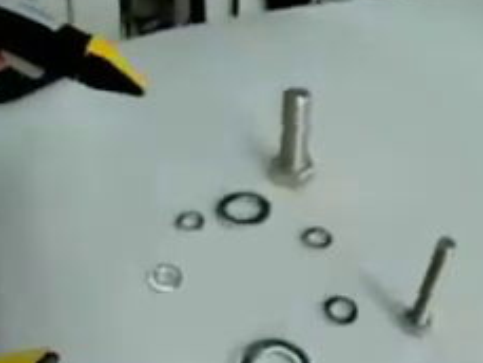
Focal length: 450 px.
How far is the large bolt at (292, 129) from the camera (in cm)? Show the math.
Physical size ≈ 6.6 cm
Edge pixels: (292, 89), (292, 186)
Size in the image = 186 - 89 = 97 px
Depth = focal length * physical size / size in the image = 450 * 6.6 / 97 = 30.6 cm
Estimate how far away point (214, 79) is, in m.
0.46
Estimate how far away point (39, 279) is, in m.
0.23
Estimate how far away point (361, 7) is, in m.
0.72
